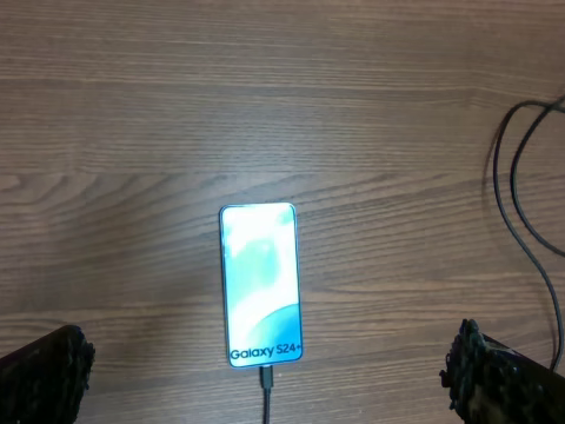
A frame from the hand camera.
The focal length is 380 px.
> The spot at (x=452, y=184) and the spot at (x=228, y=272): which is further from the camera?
It's the spot at (x=452, y=184).
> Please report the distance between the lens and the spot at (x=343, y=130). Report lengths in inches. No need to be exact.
About 16 inches.
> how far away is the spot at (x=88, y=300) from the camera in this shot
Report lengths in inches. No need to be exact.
14 inches.
